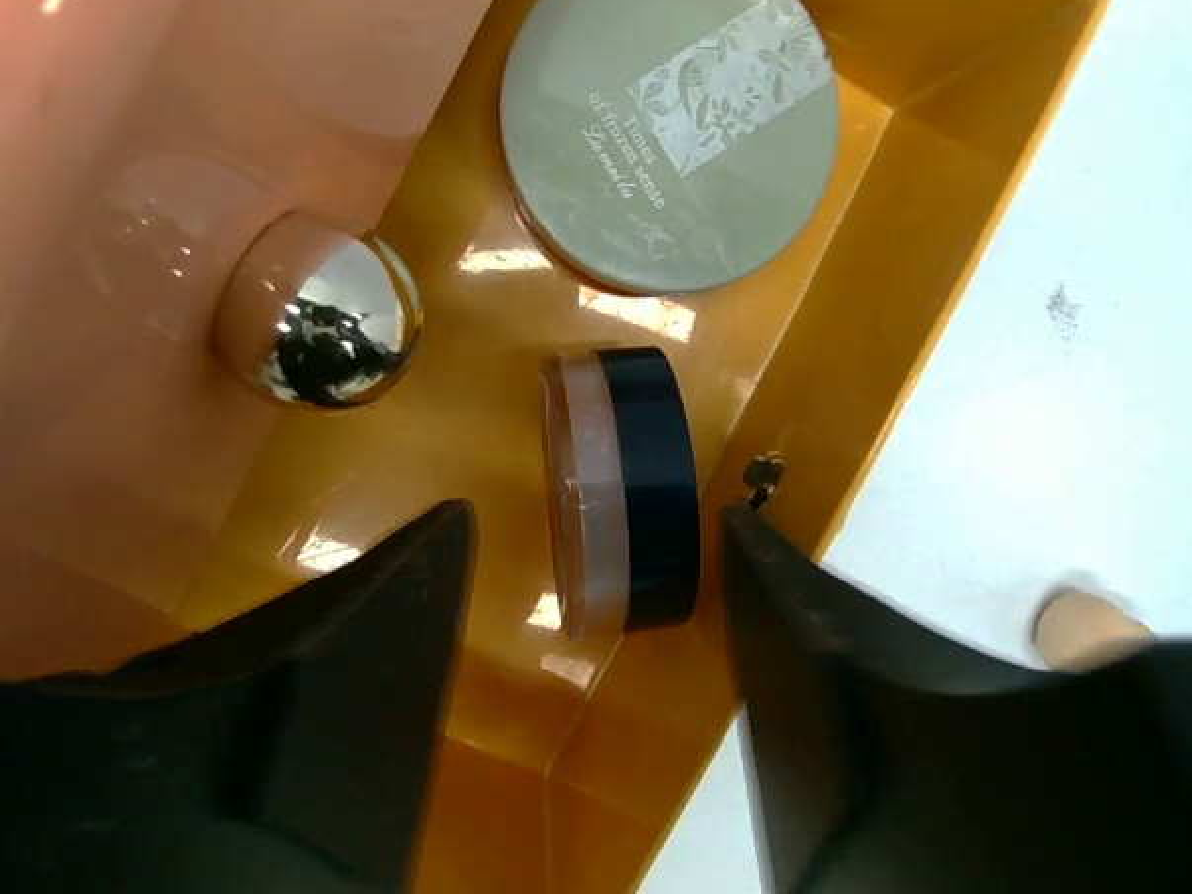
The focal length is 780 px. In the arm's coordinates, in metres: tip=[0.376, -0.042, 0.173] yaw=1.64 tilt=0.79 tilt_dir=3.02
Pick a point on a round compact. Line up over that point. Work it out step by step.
Round compact: at (669, 93)
Where the gripper would land: (595, 518)
Gap right in the picture ≈ 0.019 m
Gap up in the picture ≈ 0.087 m
Picture right, in the arm's axes = (cos(yaw), sin(yaw)) = (cos(1.64), sin(1.64)) = (-0.069, 0.998)
Picture up, in the arm's axes = (-sin(yaw), cos(yaw)) = (-0.998, -0.069)
Move = gap right * picture right + gap up * picture up = 0.019 * (-0.069, 0.998) + 0.087 * (-0.998, -0.069) = (-0.088, 0.013) m
Target = tip + move = (0.376, -0.042) + (-0.088, 0.013) = (0.288, -0.029) m
Distance to move = sqrt((-0.088)^2 + 0.013^2) = 0.089 m
Lined up before moving (within 0.02 m)? 0.089 >= 0.02, so no
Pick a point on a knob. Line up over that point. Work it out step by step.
Knob: at (319, 319)
Where the gripper would land: (595, 518)
Gap right in the picture ≈ -0.039 m
Gap up in the picture ≈ 0.036 m
Picture right, in the arm's axes = (cos(yaw), sin(yaw)) = (cos(1.64), sin(1.64)) = (-0.069, 0.998)
Picture up, in the arm's axes = (-sin(yaw), cos(yaw)) = (-0.998, -0.069)
Move = gap right * picture right + gap up * picture up = -0.039 * (-0.069, 0.998) + 0.036 * (-0.998, -0.069) = (-0.033, -0.041) m
Target = tip + move = (0.376, -0.042) + (-0.033, -0.041) = (0.343, -0.083) m
Distance to move = sqrt((-0.033)^2 + (-0.041)^2) = 0.053 m
Lined up before moving (within 0.02 m)? 0.053 >= 0.02, so no
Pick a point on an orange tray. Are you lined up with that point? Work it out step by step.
Orange tray: at (578, 746)
Where the gripper would land: (595, 518)
Gap right in the picture ≈ 0.002 m
Gap up in the picture ≈ -0.073 m
Picture right, in the arm's axes = (cos(yaw), sin(yaw)) = (cos(1.64), sin(1.64)) = (-0.069, 0.998)
Picture up, in the arm's axes = (-sin(yaw), cos(yaw)) = (-0.998, -0.069)
Move = gap right * picture right + gap up * picture up = 0.002 * (-0.069, 0.998) + (-0.073) * (-0.998, -0.069) = (0.073, 0.007) m
Target = tip + move = (0.376, -0.042) + (0.073, 0.007) = (0.449, -0.035) m
Distance to move = sqrt(0.073^2 + 0.007^2) = 0.073 m
Lined up (within 0.02 m)? 0.073 >= 0.02, so no
